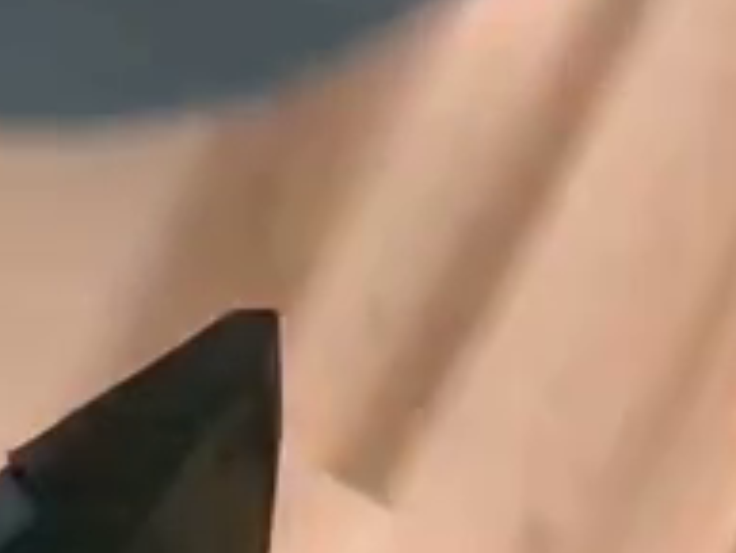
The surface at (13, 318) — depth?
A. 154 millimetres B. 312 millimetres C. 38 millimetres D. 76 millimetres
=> B.
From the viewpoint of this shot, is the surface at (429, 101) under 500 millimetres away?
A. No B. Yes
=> B.
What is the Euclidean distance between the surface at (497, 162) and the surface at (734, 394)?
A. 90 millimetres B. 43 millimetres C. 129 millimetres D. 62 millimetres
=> A.
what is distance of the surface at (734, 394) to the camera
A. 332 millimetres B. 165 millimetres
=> A.
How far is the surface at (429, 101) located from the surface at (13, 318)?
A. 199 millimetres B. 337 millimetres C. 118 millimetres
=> C.
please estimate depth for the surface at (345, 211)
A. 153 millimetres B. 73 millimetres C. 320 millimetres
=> C.
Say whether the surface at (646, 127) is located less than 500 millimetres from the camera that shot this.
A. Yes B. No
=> A.
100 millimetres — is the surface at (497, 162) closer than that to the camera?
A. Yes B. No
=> B.
